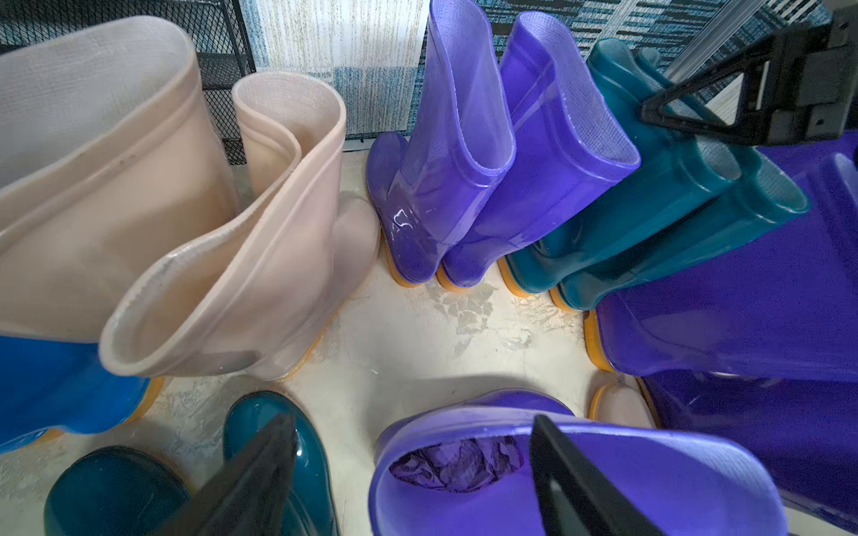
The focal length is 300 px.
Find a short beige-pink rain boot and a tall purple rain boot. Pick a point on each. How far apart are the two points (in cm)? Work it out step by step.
Short beige-pink rain boot: at (233, 304), depth ≈ 13.1 cm
Tall purple rain boot: at (433, 177), depth ≈ 23.4 cm
Gap across the image ≈ 12.2 cm
Depth gap = 23.4 − 13.1 = 10.3 cm
Straight-line distance = √(gap across the image² + depth gap²) = √(12.2² + 10.3²) = 16.0 cm
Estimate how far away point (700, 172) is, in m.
0.218
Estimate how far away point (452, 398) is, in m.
0.372
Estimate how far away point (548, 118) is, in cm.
21.4
